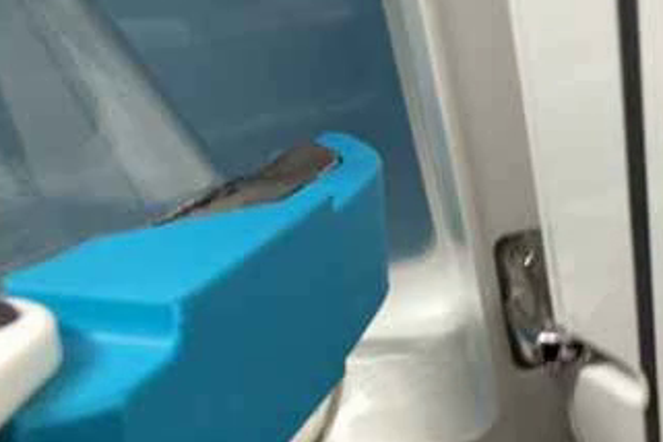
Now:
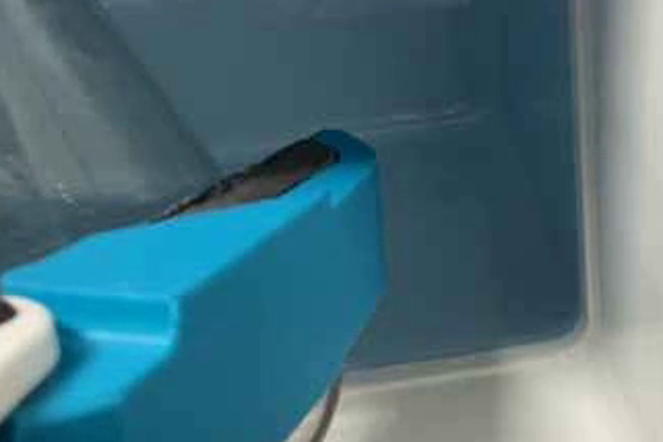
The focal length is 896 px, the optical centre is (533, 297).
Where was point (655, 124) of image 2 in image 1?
[421, 52]
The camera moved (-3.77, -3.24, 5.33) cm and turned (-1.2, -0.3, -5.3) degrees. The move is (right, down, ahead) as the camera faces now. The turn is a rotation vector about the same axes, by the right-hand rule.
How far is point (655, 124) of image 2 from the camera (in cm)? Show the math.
Same point in image 1: (421, 52)
Lens distortion: small
With the camera's turn undone = (421, 52) rotated by (1.2, 0.3, 5.3) degrees = (449, 23)
Disparity in x = 449 - 655 = -206 px
Pixels from centre = 449 - 533 = -84 px
Depth = (focal length * move right - pixels from centre * move ahead) / disparity = (896 * (-3.77) - (-84) * 5.33) / (-206) = (-3377.92 - (-447.72)) / (-206) = -2930.2 / (-206) = 14.2 cm
